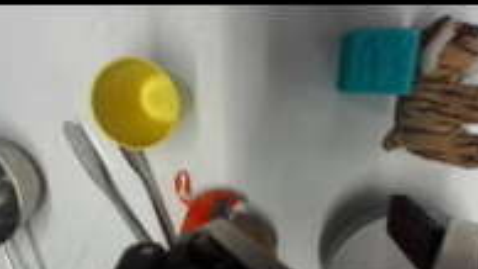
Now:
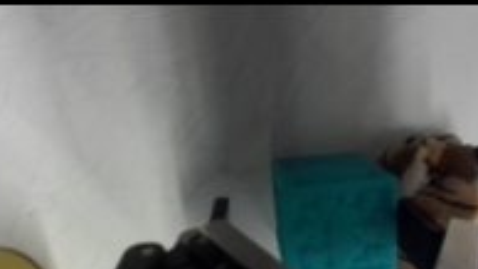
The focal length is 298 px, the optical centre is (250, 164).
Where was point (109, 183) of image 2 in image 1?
[241, 38]
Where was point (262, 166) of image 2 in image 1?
[333, 38]
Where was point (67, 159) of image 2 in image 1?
[220, 19]
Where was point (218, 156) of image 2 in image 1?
[307, 28]
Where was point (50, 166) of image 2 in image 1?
[209, 23]
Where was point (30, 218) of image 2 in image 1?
[191, 55]
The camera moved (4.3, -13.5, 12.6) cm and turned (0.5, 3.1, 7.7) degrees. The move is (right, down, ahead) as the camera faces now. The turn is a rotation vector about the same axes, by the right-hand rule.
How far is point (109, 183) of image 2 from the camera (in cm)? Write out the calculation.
Match in image 1: (241, 38)
Lens distortion: small
Corrected for the turn = (241, 38) rotated by (-0.5, -3.1, -7.7) degrees = (208, 44)
Disparity in y = 44 − 183 = -139 px
Pixels from centre = 44 − 164 = -120 px
Depth = (focal length × move down − pixels from centre × move ahead) ÷ disparity = (298 × (-13.5) − (-120) × 12.6) ÷ (-139) = (-4023 − (-1512)) ÷ (-139) = -2511 ÷ (-139) = 18.1 cm
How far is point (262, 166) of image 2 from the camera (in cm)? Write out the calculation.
Match in image 1: (333, 38)
Lens distortion: small
Corrected for the turn = (333, 38) rotated by (-0.5, -3.1, -7.7) degrees = (299, 34)
Disparity in y = 34 − 166 = -132 px
Pixels from centre = 34 − 164 = -130 px
Depth = (focal length × move down − pixels from centre × move ahead) ÷ disparity = (298 × (-13.5) − (-130) × 12.6) ÷ (-132) = (-4023 − (-1638)) ÷ (-132) = -2385 ÷ (-132) = 18.1 cm
